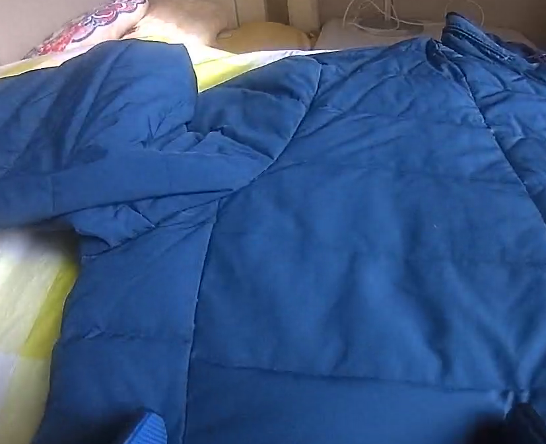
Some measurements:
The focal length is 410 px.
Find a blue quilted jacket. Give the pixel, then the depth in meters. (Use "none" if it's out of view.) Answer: [403, 273], 0.124 metres
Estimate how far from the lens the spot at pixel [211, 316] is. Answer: 0.124 metres
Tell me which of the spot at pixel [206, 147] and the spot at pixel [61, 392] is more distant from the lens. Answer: the spot at pixel [206, 147]
